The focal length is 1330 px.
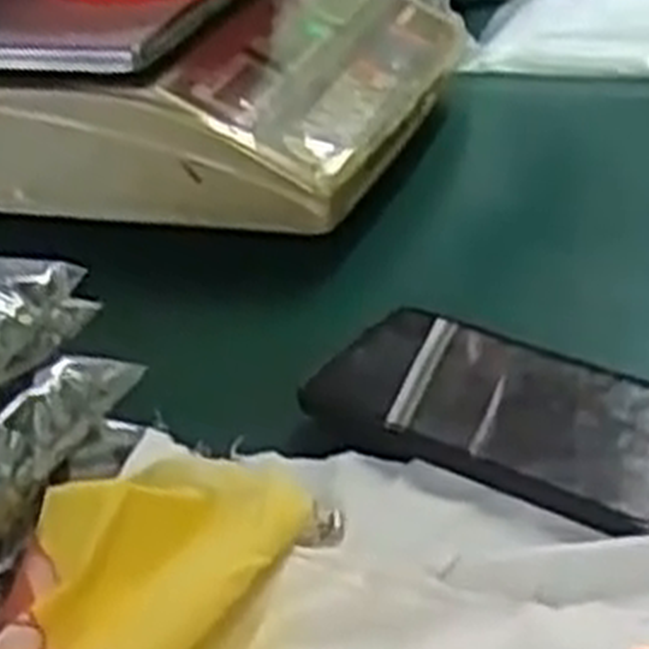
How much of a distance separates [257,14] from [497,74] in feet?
0.617

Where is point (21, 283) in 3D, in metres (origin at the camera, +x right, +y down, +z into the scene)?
(-0.108, -0.015, 0.473)

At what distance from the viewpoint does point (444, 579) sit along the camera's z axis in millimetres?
432

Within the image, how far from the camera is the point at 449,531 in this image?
1.533 feet

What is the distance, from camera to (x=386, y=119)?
2.349 feet

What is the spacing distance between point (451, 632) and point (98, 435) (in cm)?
16.3

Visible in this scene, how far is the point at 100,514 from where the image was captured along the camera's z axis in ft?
1.432

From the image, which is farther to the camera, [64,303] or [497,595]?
[64,303]

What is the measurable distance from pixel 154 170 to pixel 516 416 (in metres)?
0.249

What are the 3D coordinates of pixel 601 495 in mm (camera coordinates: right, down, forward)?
(96, 59, 462)

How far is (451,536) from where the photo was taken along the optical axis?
0.462 metres

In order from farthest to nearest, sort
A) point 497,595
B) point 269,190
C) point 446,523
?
1. point 269,190
2. point 446,523
3. point 497,595

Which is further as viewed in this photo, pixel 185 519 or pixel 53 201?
pixel 53 201

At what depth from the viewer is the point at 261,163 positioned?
25.41 inches

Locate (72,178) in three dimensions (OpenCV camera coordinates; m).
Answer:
(-0.129, -0.074, 0.680)

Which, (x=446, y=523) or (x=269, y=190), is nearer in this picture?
(x=446, y=523)

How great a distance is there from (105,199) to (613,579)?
1.170 feet

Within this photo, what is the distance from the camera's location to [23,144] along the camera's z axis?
678 millimetres

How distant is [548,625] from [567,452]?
0.085 metres

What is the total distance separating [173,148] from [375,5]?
0.219 m

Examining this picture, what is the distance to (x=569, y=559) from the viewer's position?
43.7cm

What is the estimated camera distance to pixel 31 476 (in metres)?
0.458

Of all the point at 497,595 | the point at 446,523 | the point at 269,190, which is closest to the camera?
the point at 497,595
